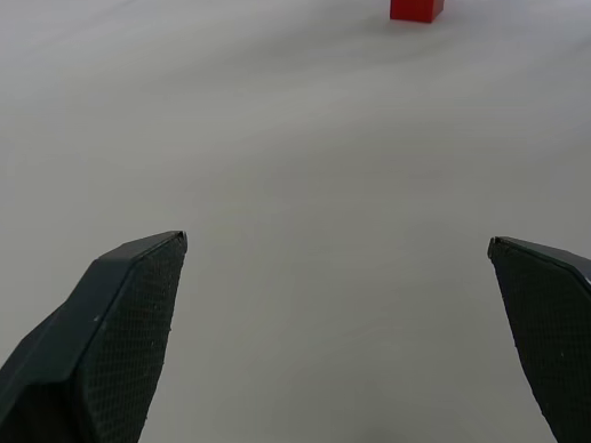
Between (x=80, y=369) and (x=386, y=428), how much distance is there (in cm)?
6.1

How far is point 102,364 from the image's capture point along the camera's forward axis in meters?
0.062

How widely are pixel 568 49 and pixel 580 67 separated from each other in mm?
26

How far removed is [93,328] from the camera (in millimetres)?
62

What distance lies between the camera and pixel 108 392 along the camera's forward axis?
63 millimetres

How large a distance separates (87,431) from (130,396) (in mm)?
10

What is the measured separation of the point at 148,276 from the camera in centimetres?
7.9

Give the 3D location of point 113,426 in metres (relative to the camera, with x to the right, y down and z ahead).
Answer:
(-0.026, 0.030, 0.065)

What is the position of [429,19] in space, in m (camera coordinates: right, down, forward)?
(0.099, -0.149, 0.328)

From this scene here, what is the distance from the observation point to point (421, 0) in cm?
32.3

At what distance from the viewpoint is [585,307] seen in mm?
68

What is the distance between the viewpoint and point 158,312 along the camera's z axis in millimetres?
82

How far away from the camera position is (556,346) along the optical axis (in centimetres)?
7.4

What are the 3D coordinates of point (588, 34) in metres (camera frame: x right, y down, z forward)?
(0.193, -0.124, 0.289)

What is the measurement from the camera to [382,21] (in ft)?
1.135
